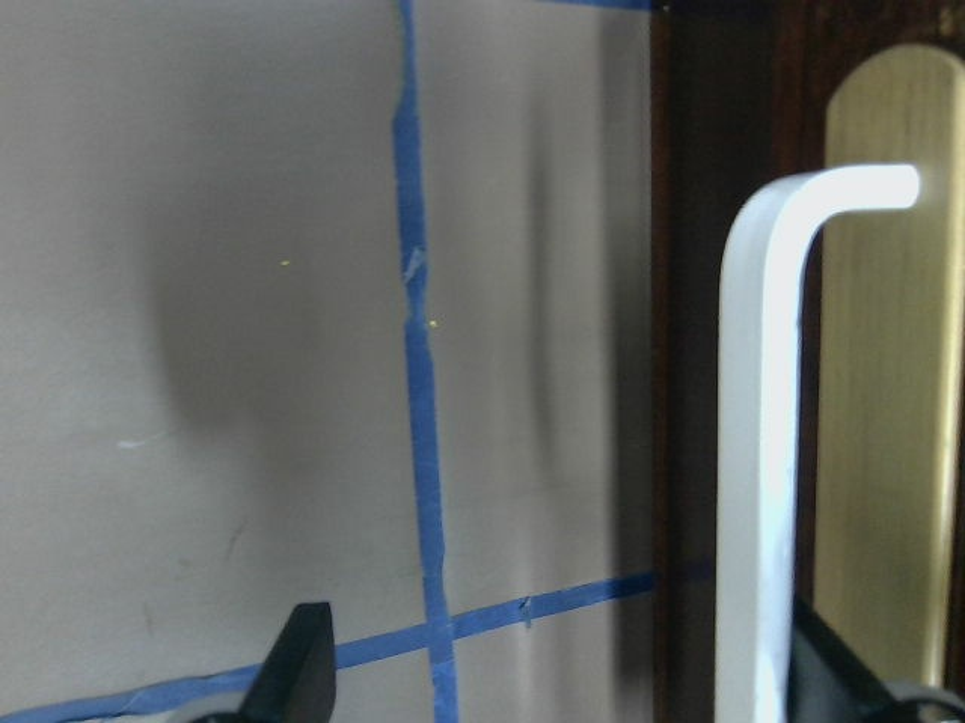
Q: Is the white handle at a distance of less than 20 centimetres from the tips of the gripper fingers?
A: Yes
